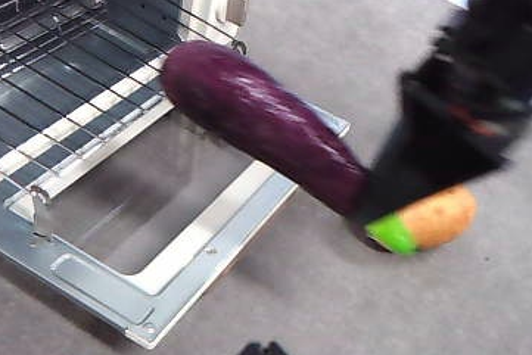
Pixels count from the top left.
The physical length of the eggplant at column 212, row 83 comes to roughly 13.5 cm.
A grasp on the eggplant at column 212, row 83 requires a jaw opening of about 4.1 cm.
